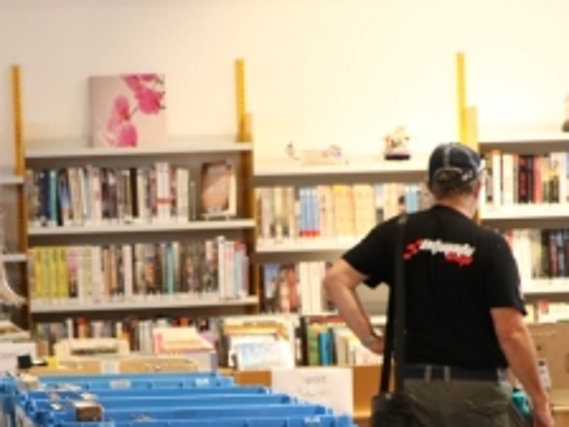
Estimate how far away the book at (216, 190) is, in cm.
835.2
